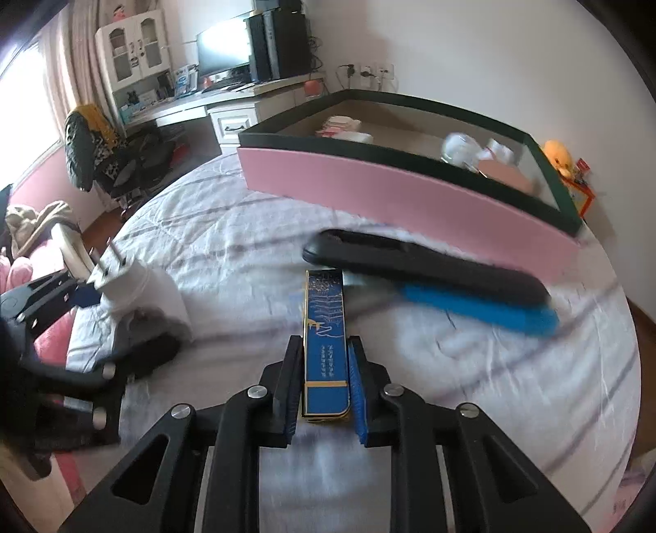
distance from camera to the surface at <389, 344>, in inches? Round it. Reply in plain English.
Looks like 5 inches.
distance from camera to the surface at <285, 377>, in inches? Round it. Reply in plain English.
Looks like 3 inches.
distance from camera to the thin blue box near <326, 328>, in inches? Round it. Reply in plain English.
Looks like 5 inches.
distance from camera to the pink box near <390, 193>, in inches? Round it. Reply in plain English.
Looks like 6 inches.
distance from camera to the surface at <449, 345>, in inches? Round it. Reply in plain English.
Looks like 5 inches.
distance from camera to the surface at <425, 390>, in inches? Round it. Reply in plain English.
Looks like 4 inches.
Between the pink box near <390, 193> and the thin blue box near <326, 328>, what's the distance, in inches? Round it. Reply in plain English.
4 inches
